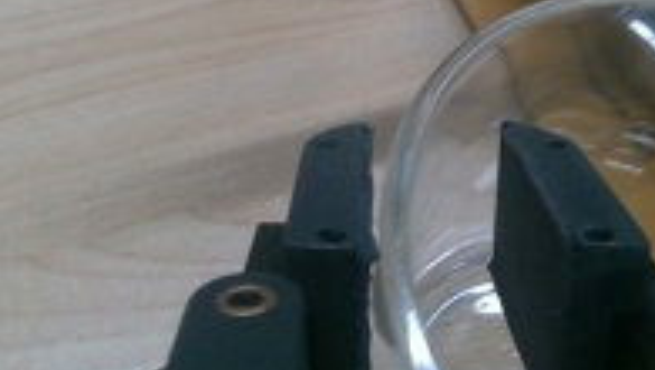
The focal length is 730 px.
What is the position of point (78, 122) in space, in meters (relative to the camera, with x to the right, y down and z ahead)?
(-0.060, -0.015, 0.178)

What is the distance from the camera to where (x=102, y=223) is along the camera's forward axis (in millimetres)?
166

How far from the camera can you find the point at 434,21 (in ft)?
0.644

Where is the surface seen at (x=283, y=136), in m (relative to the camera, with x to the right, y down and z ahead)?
(-0.010, -0.012, 0.178)

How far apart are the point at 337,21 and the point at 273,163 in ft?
0.152

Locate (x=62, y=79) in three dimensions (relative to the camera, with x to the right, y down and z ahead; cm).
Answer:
(-6.6, -2.6, 18.3)

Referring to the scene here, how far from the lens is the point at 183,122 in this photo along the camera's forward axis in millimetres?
179

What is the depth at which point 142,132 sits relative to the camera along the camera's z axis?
17.7 centimetres

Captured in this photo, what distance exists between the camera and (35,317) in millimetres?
156

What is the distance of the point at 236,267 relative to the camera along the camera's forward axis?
0.163 metres

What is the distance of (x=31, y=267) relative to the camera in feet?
0.528

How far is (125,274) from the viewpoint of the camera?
0.161 metres

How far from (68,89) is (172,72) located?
0.083ft

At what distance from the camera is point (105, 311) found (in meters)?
0.157
